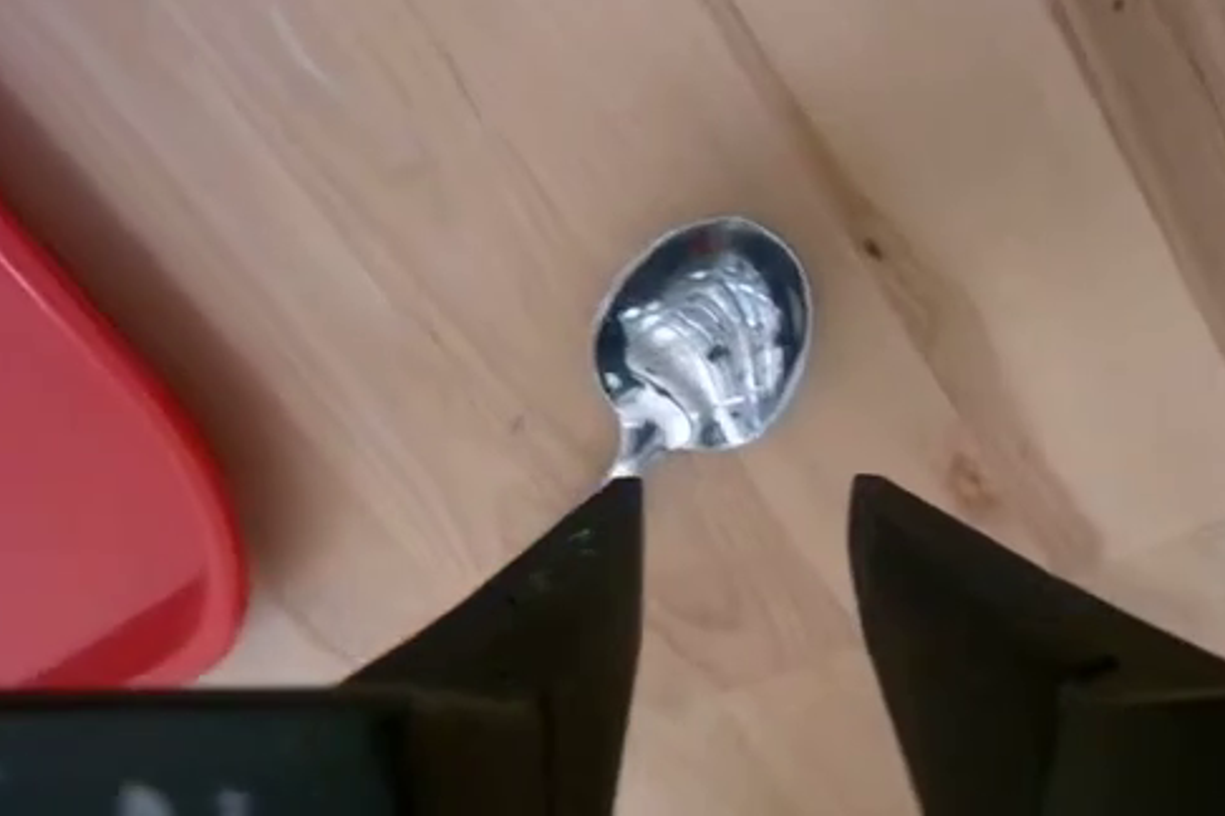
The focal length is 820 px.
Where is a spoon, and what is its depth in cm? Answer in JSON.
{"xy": [701, 341], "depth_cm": 16.9}
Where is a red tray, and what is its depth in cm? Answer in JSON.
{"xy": [59, 562], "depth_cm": 25.7}
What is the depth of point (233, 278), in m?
0.200
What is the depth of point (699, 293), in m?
0.157
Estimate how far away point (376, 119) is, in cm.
17.4
